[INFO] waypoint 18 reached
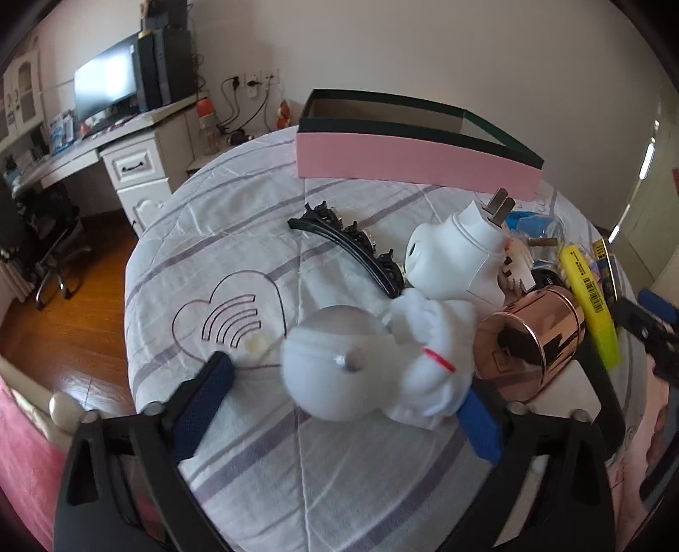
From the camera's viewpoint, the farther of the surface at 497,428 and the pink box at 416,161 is the pink box at 416,161.
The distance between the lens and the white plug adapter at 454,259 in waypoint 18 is 0.11m.
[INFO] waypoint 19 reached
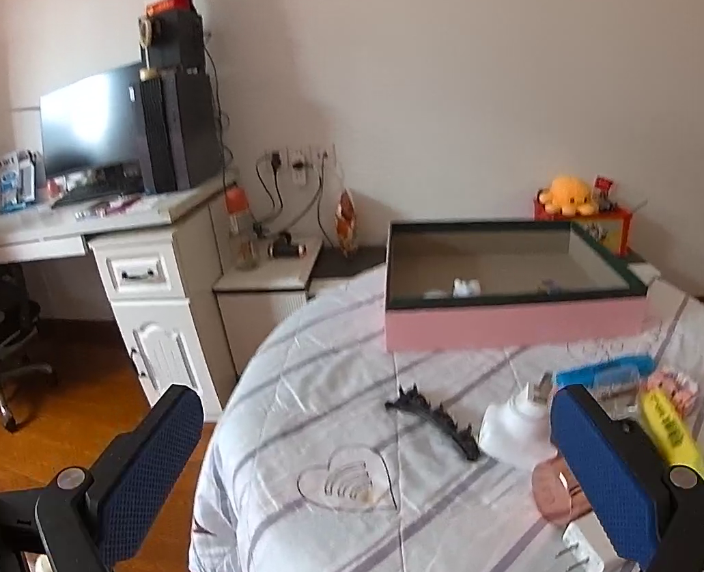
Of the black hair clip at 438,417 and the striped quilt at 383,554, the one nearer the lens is the striped quilt.
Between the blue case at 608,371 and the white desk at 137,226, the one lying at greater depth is the white desk.
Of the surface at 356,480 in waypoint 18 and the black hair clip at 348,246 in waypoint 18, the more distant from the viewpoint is the black hair clip at 348,246 in waypoint 18.
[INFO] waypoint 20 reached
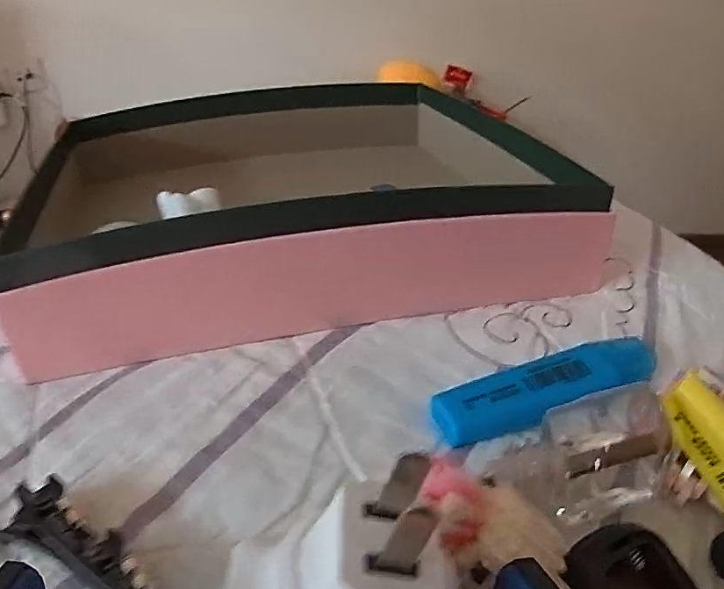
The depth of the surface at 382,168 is 0.39m.
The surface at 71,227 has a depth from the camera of 0.29m.
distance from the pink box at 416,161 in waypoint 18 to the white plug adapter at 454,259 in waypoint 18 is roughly 0.15m
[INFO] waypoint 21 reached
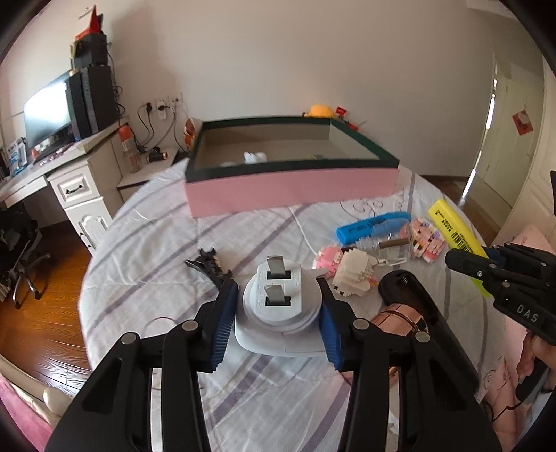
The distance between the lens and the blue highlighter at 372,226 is 0.21m.
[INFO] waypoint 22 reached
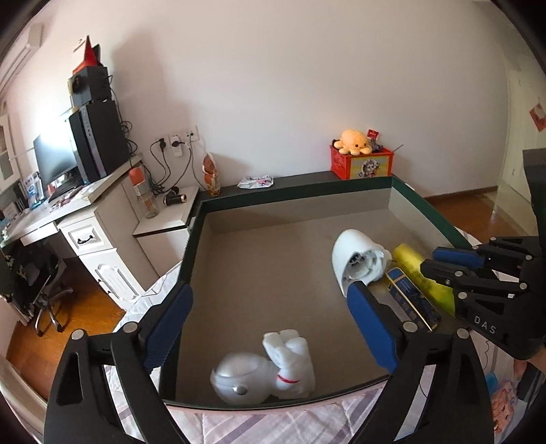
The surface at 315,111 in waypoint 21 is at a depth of 1.11m.
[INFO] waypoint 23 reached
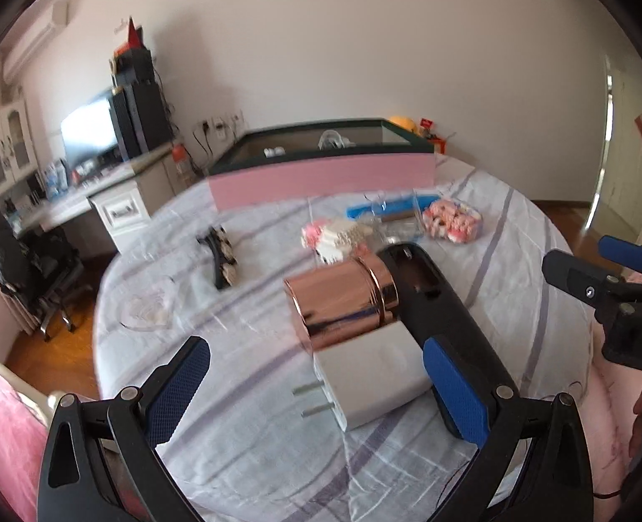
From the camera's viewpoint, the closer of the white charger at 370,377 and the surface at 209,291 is the white charger at 370,377.
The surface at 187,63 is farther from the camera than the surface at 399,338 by 0.81m.
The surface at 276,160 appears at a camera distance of 0.27m.
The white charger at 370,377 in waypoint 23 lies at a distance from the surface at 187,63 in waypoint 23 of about 1.56m.
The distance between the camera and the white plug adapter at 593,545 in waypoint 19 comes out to 0.17m.
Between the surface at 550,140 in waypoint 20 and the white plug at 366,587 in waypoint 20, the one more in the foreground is the white plug at 366,587 in waypoint 20.
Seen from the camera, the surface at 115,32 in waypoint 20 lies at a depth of 1.05m.
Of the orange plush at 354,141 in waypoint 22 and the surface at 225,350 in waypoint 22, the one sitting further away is the orange plush at 354,141 in waypoint 22.
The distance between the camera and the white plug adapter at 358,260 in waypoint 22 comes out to 0.18m.
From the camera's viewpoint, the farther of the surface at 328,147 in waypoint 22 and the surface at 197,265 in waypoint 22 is the surface at 328,147 in waypoint 22.
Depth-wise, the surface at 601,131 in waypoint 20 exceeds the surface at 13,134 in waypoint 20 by 0.61m.
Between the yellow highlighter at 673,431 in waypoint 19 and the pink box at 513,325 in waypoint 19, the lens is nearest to the yellow highlighter.
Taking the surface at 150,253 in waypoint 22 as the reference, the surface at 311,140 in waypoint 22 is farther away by 0.16m.
